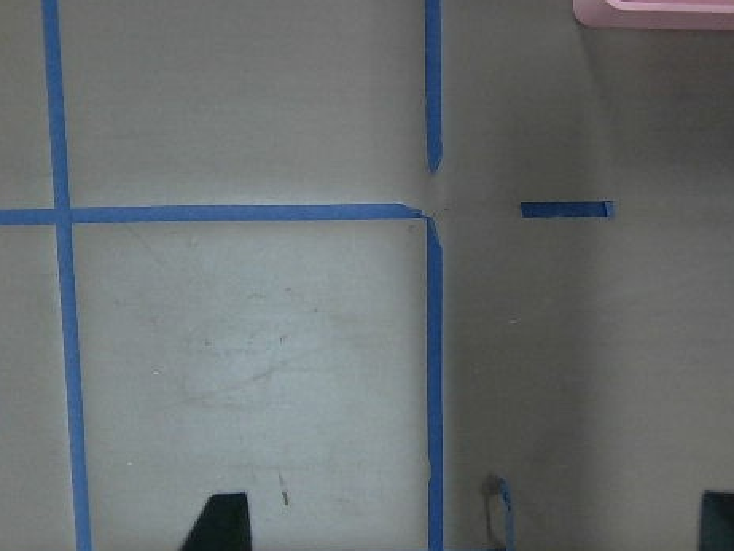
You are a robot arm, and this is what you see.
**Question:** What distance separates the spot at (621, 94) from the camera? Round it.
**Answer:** 45 cm

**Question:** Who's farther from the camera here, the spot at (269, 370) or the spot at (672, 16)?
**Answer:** the spot at (269, 370)

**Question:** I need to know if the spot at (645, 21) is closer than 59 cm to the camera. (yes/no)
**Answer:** yes

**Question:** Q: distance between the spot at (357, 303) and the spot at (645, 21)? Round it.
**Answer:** 25 cm

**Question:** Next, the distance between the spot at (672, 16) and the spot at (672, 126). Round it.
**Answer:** 8 cm

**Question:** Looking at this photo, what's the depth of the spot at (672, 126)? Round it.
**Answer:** 45 cm

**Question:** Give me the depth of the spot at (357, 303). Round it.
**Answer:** 50 cm

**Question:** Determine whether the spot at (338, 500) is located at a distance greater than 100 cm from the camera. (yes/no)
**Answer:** no

